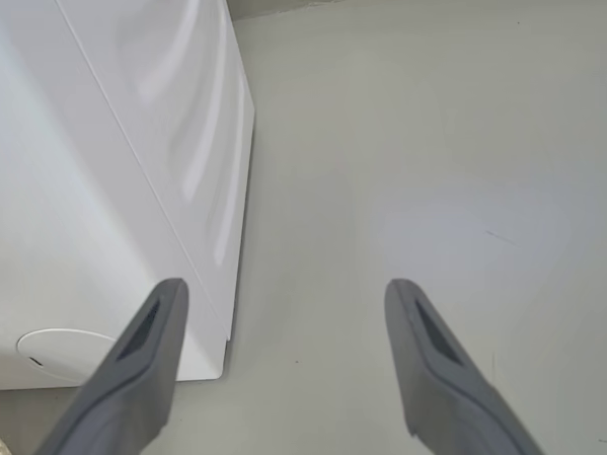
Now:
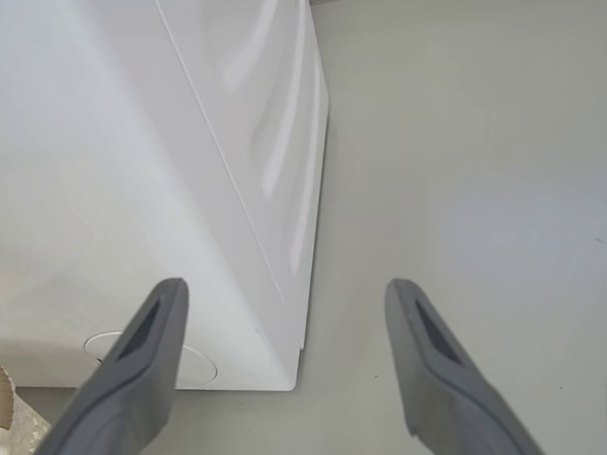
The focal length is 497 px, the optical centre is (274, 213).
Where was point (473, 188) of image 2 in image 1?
[384, 189]
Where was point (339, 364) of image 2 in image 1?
[263, 352]
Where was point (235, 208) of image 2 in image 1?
[154, 208]
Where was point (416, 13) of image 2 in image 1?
[338, 28]
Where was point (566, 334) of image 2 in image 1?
[459, 315]
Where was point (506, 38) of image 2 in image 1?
[416, 52]
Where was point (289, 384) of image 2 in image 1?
[215, 374]
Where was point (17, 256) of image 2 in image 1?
out of view
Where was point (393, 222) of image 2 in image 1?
[313, 221]
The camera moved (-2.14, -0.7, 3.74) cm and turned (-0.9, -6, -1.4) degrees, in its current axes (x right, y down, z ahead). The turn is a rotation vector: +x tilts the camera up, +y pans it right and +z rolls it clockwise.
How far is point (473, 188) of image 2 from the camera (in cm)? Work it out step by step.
Match in image 1: (384, 189)
Lens distortion: small
Corrected for the turn = (384, 189) rotated by (0.9, 6, 1.4) degrees = (441, 184)
Shift in x = 441 − 473 = -32 px
Pixels from centre = 441 − 274 = 167 px
Depth = (focal length × move right − pixels from centre × move ahead) / shift = (497 × (-2.14) − 167 × 3.74) / (-32) = (-1063.58 − 624.58) / (-32) = -1688.16 / (-32) = 52.8 cm
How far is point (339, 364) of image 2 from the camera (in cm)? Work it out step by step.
Match in image 1: (263, 352)
Lens distortion: small
Corrected for the turn = (263, 352) rotated by (0.9, 6, 1.4) degrees = (312, 344)
Shift in x = 312 − 339 = -27 px
Pixels from centre = 312 − 274 = 38 px
Depth = (focal length × move right − pixels from centre × move ahead) / shift = (497 × (-2.14) − 38 × 3.74) / (-27) = (-1063.58 − 142.12) / (-27) = -1205.7 / (-27) = 44.7 cm
